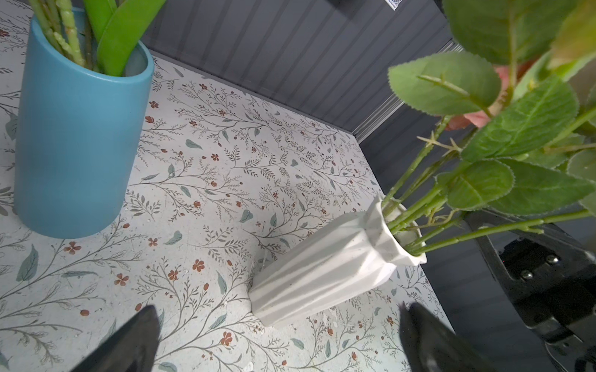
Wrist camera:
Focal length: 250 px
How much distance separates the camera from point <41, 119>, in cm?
The depth is 16cm.
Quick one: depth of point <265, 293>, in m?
0.34m.
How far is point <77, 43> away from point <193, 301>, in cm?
Straight line: 29cm.
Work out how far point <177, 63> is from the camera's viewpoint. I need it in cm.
I'd estimate 54cm.
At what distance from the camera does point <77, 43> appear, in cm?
The camera is 14cm from point <77, 43>.
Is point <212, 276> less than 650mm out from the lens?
yep
